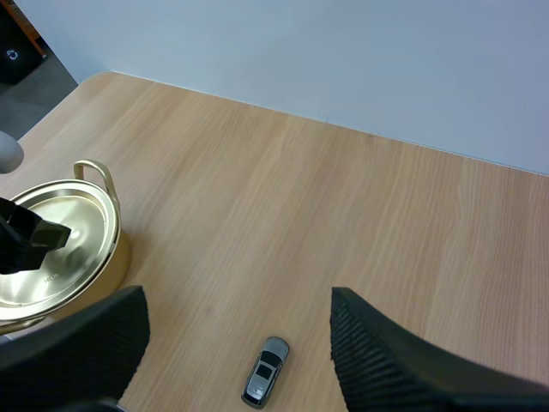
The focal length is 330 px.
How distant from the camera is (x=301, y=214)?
43.7 cm

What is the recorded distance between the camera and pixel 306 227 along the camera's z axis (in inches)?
16.72

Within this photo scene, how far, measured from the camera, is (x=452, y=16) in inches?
12.80

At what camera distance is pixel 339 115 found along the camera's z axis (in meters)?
0.497

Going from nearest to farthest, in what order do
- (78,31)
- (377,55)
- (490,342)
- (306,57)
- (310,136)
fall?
(490,342) < (377,55) < (306,57) < (310,136) < (78,31)

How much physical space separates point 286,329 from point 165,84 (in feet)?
1.603

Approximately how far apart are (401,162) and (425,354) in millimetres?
431

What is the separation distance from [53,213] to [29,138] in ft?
0.888

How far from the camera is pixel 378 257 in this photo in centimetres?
39.5

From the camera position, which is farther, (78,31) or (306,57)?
(78,31)

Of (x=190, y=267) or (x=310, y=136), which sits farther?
(x=310, y=136)

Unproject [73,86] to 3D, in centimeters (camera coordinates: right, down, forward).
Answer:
(-118.6, -71.9, 192.0)

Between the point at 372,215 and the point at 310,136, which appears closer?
the point at 372,215

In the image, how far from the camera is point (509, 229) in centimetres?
39.6

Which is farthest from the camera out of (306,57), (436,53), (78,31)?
(78,31)

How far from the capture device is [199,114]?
0.557 meters

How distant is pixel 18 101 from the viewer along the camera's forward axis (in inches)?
74.78

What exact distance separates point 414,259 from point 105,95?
23.29 inches

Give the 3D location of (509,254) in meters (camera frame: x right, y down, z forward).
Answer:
(0.269, 0.052, 0.380)

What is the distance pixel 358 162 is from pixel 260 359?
0.290m

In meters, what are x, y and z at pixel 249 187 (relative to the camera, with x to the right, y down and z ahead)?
(-0.038, -0.031, 0.467)

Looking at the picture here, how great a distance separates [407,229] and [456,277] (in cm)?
7.7

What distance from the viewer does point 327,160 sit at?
1.572 ft
